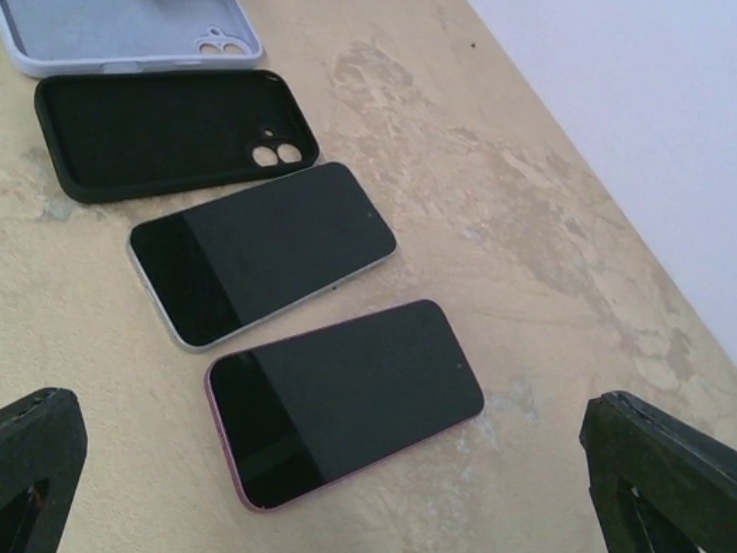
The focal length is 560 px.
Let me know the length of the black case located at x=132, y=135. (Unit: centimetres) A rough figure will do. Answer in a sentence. That's around 15 centimetres.
